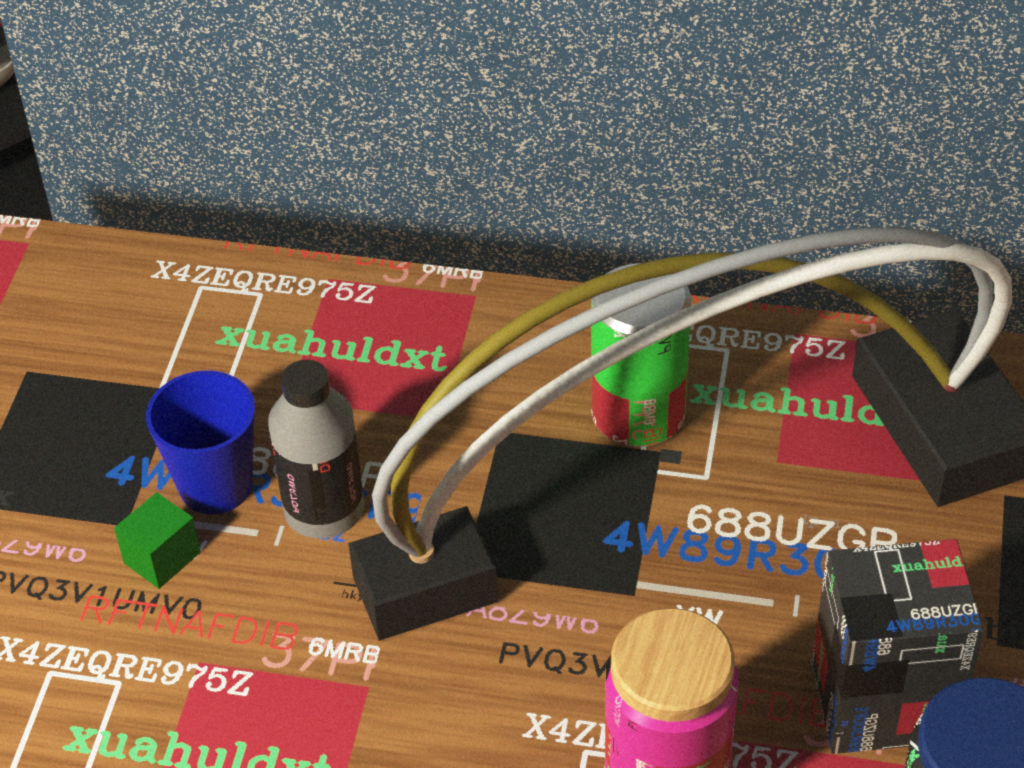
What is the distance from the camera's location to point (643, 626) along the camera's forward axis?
123.4cm

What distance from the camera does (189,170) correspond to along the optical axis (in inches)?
77.99

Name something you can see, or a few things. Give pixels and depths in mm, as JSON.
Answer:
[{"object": "cup", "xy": [202, 425], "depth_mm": 1476}, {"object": "block", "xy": [157, 540], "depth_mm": 1405}]

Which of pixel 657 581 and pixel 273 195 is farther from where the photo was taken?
pixel 273 195

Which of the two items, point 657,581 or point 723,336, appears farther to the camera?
point 723,336

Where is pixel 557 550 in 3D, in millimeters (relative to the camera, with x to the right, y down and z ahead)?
(30, 112, 1440)

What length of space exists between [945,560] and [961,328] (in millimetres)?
276

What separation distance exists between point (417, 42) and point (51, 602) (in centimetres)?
62.6

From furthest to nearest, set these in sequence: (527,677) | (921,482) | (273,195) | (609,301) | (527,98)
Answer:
(273,195)
(527,98)
(921,482)
(527,677)
(609,301)

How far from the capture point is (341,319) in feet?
5.203

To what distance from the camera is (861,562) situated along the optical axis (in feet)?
4.189

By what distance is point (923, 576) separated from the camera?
1269mm

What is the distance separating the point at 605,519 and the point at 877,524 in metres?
0.183

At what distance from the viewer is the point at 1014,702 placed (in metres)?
1.218

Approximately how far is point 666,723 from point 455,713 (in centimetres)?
19.3

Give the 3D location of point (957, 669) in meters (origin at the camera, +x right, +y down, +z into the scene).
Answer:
(0.263, 0.169, 1.271)

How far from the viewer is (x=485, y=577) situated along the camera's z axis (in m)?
1.385

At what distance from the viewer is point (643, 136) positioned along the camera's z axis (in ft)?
6.056
